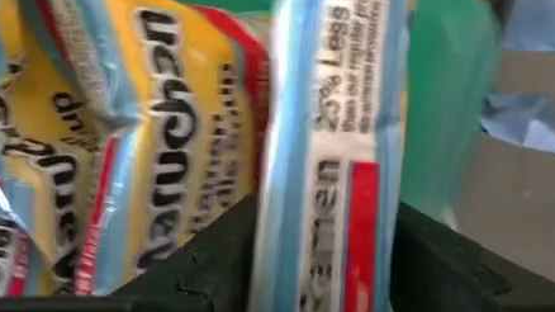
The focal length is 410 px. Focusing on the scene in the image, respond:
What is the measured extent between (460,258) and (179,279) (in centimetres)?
4.7

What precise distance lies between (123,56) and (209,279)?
59 millimetres

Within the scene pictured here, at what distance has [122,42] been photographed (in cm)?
9.6

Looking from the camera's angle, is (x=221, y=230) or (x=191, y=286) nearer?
(x=191, y=286)

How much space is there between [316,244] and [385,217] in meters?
0.015

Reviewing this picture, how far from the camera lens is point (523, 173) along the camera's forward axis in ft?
3.883

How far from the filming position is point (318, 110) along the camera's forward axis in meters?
0.077

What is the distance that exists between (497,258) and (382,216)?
0.068 ft

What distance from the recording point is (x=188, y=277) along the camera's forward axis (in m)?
0.065

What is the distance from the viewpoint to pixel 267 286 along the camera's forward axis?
7.8cm

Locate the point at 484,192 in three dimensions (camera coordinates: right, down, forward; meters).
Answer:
(0.593, 0.103, 1.166)

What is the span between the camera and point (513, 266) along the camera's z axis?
6.6 centimetres

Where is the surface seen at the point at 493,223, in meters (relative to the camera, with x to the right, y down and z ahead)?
(0.629, 0.197, 1.187)

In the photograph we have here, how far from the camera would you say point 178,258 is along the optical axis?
7.1cm

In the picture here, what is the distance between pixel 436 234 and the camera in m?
0.080

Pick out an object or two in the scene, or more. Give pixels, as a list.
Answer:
- blue-edged packet (336, 126)
